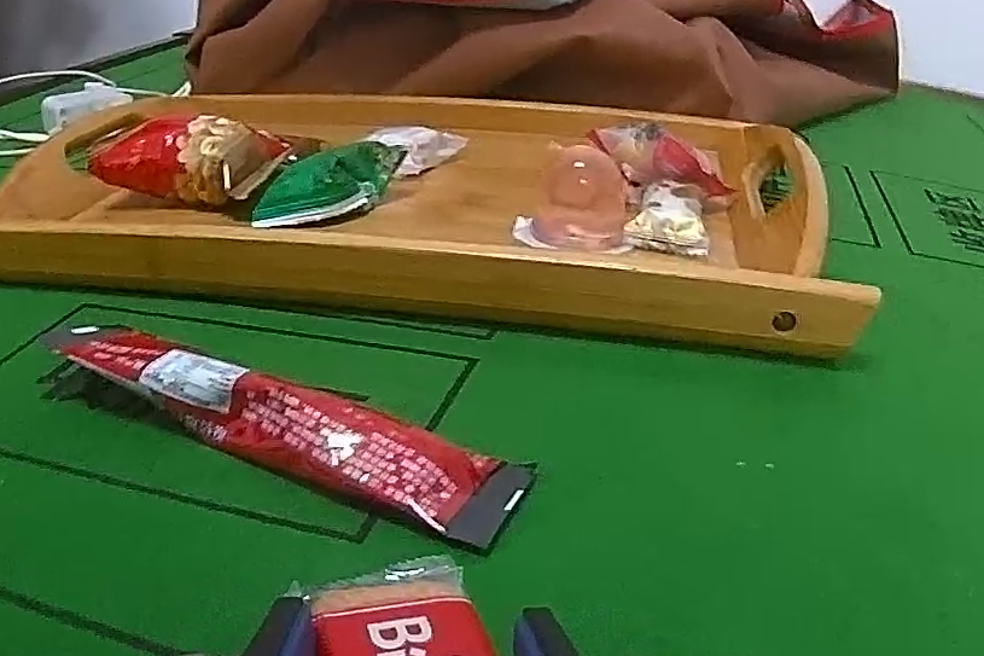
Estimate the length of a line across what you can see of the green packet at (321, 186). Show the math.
Physical span: about 6.5 cm
Edges: (253, 203), (397, 169)
Apparent span = sqrt((397 - 253)^2 + (203 - 169)^2) = 148 px
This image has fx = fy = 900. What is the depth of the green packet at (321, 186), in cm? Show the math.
Distance from the camera = focal length * physical span / apparent span = 900 * 6.5 / 148 = 39.5 cm
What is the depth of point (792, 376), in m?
0.278
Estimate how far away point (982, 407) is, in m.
0.259
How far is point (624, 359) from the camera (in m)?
0.288
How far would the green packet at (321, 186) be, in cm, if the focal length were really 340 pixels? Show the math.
Distance from the camera = focal length * physical span / apparent span = 340 * 6.5 / 148 = 14.9 cm
